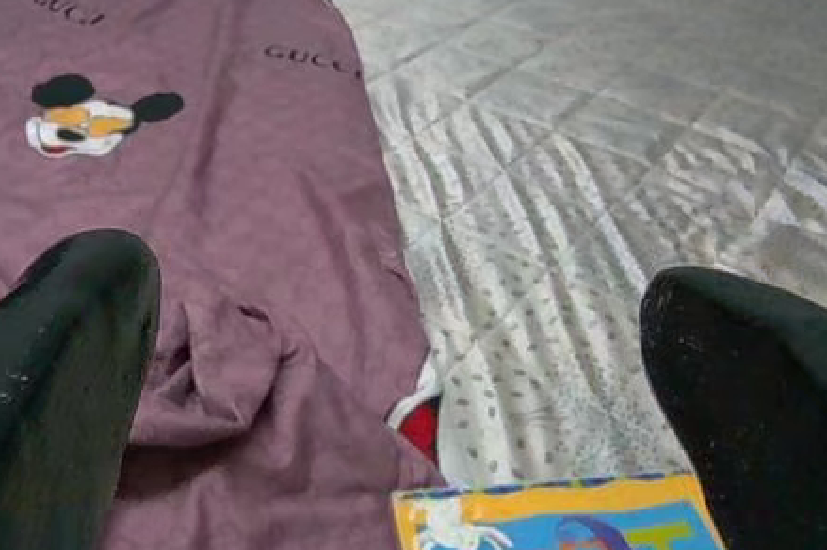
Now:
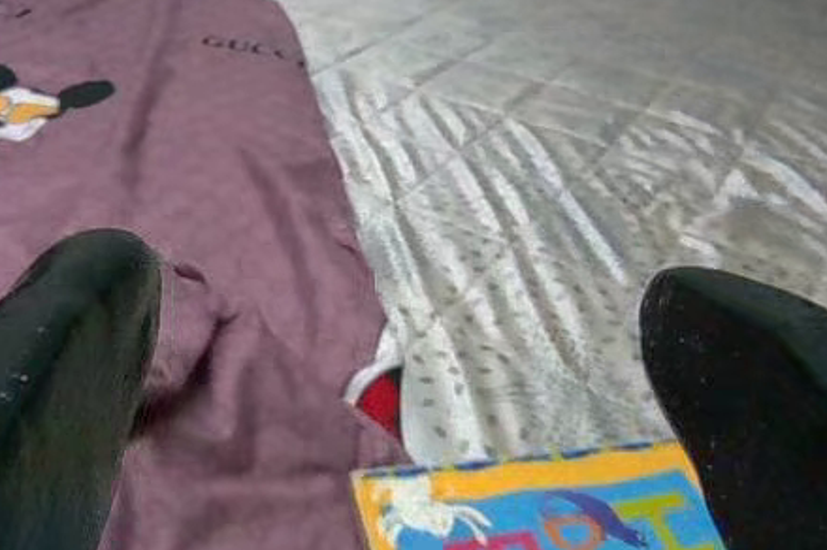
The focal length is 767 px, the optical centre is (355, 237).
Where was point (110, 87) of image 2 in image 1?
[179, 101]
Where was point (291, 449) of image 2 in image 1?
[340, 472]
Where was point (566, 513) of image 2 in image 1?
[580, 537]
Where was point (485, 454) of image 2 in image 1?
[511, 477]
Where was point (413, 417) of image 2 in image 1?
[449, 439]
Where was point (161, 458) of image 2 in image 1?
[231, 485]
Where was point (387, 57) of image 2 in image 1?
[440, 64]
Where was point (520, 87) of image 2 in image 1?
[570, 99]
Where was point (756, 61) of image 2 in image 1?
[811, 69]
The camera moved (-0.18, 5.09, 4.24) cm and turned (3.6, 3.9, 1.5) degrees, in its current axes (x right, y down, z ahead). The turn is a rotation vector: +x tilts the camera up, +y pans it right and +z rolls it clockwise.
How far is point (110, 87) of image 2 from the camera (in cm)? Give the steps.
Same point in image 1: (179, 101)
Lens distortion: small
With the camera's turn undone = (179, 101) rotated by (-3.6, -3.9, -1.5) degrees = (122, 154)
Parallax in y = 154 - 87 = 67 px
Pixels from centre = 154 - 237 = -83 px
Depth = (focal length * move down - pixels from centre * move ahead) / parallax = (767 * 5.09 - (-83) * 4.24) / 67 = (3904.03 - (-351.92)) / 67 = 4255.95 / 67 = 63.5 cm
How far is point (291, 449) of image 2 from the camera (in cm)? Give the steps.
Same point in image 1: (340, 472)
Lens distortion: small
With the camera's turn undone = (340, 472) rotated by (-3.6, -3.9, -1.5) degrees = (294, 528)
Parallax in y = 528 - 449 = 79 px
Pixels from centre = 528 - 237 = 291 px
Depth = (focal length * move down - pixels from centre * move ahead) / parallax = (767 * 5.09 - 291 * 4.24) / 79 = (3904.03 - 1233.84) / 79 = 2670.19 / 79 = 33.8 cm
